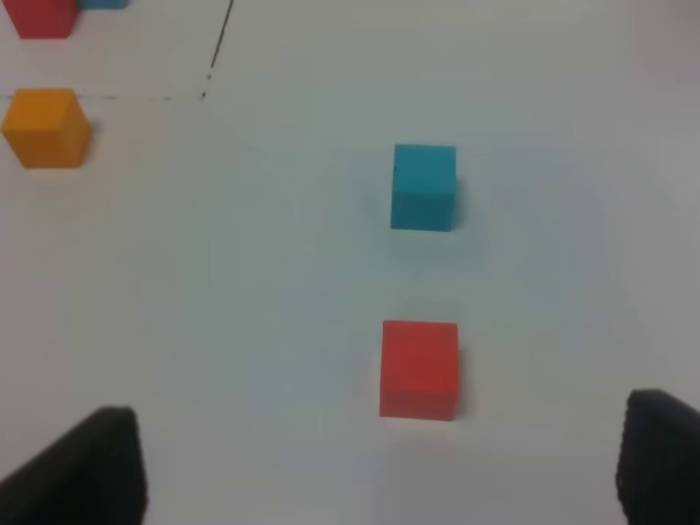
(1) Cropping away the lower part of the picture bit by bit, which of the cyan cube at column 423, row 190 or the red matte cube at column 419, row 388 is the last to remain?
Solution: the cyan cube
(2) To push the red matte cube at column 419, row 388 away from the orange block at column 47, row 130, should I put my hand on the right or left side of the red matte cube at column 419, row 388, as seen from the camera?
Solution: left
(3) If your eyes travel up the frame, which of the red matte cube at column 419, row 388 or the orange block at column 47, row 130 is the final one they meet?
Solution: the orange block
(4) Which side of the photo is the orange block at column 47, row 130 on, left or right?
Solution: left
